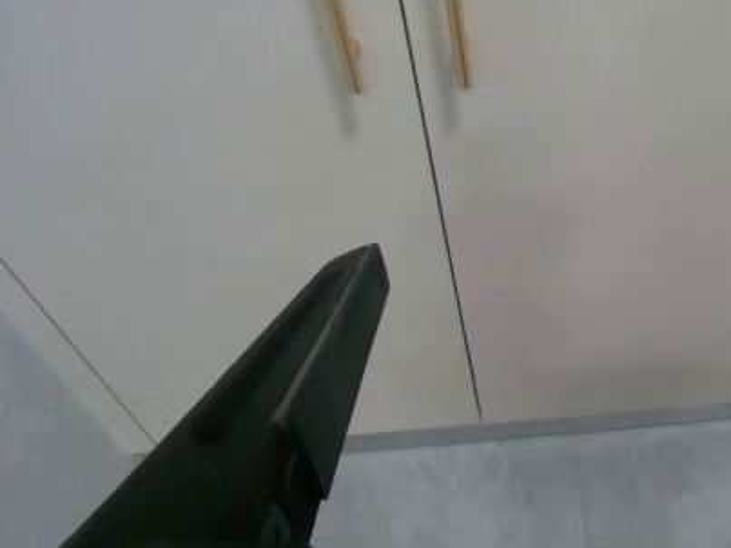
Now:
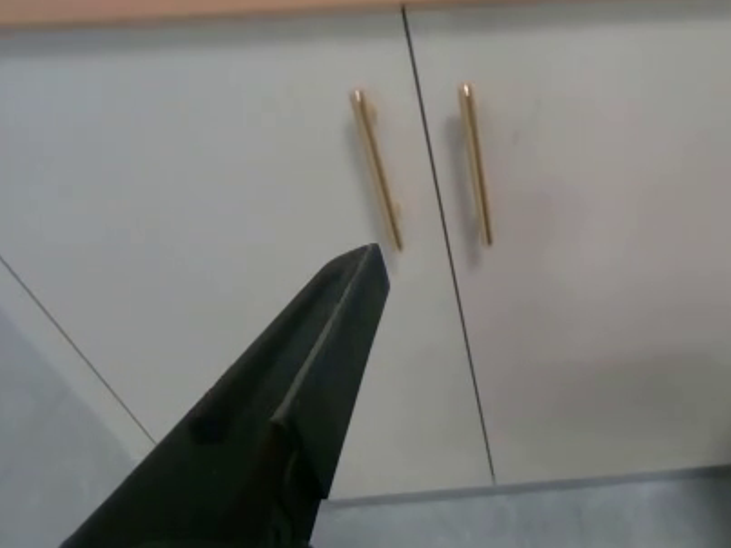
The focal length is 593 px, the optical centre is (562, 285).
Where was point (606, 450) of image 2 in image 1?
[607, 381]
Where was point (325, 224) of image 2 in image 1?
[268, 59]
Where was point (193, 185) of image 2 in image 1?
out of view
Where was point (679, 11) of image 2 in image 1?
out of view
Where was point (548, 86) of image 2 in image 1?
out of view
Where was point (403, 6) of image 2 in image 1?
out of view
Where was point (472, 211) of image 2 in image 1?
[445, 47]
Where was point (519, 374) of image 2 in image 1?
[506, 277]
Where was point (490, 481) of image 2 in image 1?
[477, 419]
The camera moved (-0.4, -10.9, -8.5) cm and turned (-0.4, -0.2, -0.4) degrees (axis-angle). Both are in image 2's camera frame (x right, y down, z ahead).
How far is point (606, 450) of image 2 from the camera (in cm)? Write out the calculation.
Match in image 1: (607, 381)
Lens distortion: small
Without the rotation = (607, 381) rotated by (0.4, 0.2, 0.4) degrees = (608, 377)
Disparity in y = 377 - 450 = -73 px
Pixels from centre = 377 - 285 = 92 px
Depth = (focal length · move down - pixels from centre · move ahead) / disparity = (593 · (-10.9) - 92 · (-8.5)) / (-73) = (-6463.7 - (-782)) / (-73) = -5681.7 / (-73) = 77.8 cm
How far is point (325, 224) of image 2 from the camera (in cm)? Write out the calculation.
Match in image 1: (268, 59)
Lens distortion: small
Without the rotation = (268, 59) rotated by (0.4, 0.2, 0.4) degrees = (271, 53)
Disparity in y = 53 - 224 = -171 px
Pixels from centre = 53 - 285 = -232 px
Depth = (focal length · move down - pixels from centre · move ahead) / disparity = (593 · (-10.9) - (-232) · (-8.5)) / (-171) = (-6463.7 - 1972) / (-171) = -8435.7 / (-171) = 49.3 cm
